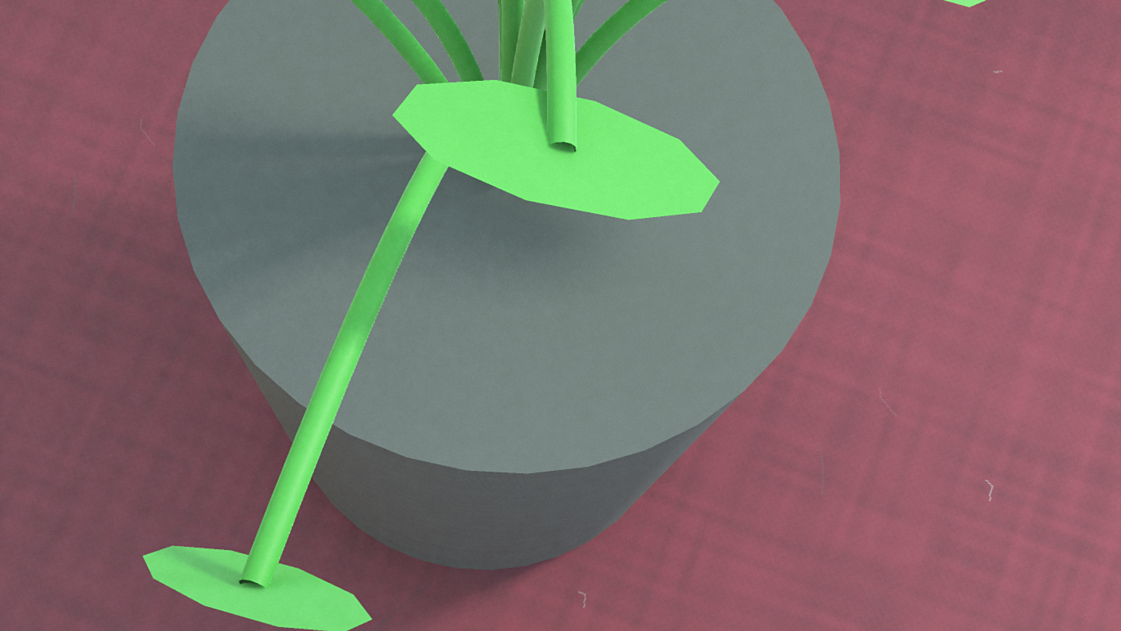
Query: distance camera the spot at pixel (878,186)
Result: 65.4 cm
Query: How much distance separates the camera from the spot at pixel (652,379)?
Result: 50.7 cm
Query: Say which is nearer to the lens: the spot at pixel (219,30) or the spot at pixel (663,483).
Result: The spot at pixel (219,30)
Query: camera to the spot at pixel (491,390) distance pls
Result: 50.4 cm
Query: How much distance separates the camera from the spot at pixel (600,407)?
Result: 50.4 cm
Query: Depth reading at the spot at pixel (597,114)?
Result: 37.5 cm
